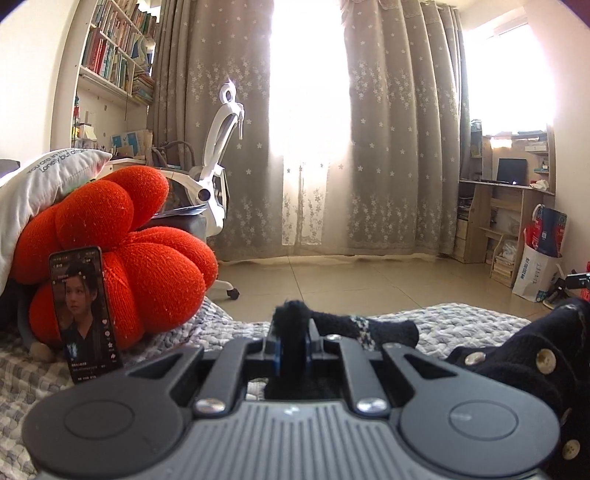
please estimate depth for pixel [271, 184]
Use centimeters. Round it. I'd say 186 centimeters.
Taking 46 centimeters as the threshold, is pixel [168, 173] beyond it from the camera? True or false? true
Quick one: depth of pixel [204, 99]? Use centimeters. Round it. About 162 centimeters.
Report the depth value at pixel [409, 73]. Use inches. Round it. 66 inches or so.
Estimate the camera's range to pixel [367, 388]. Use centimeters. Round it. About 7 centimeters from the camera.
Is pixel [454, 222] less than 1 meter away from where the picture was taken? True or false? false
